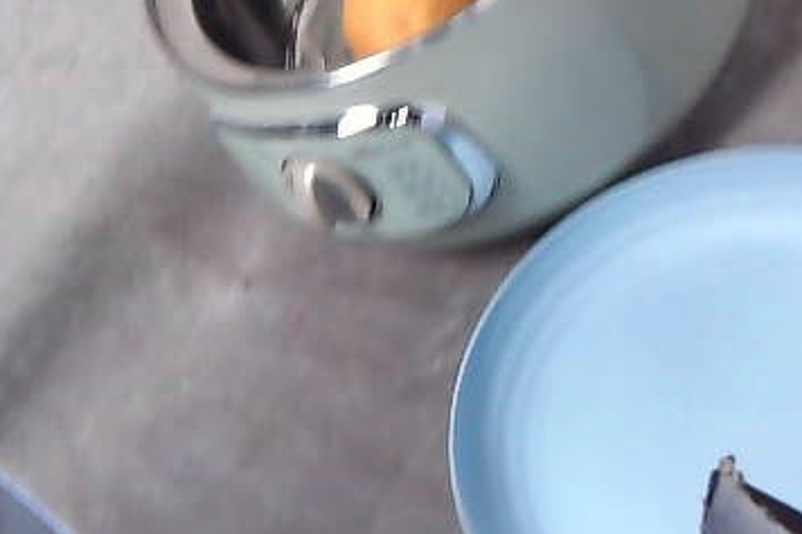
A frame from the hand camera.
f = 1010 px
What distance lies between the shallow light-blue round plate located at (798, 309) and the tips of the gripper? 28.8 cm
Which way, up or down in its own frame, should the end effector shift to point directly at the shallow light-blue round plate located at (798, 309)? down
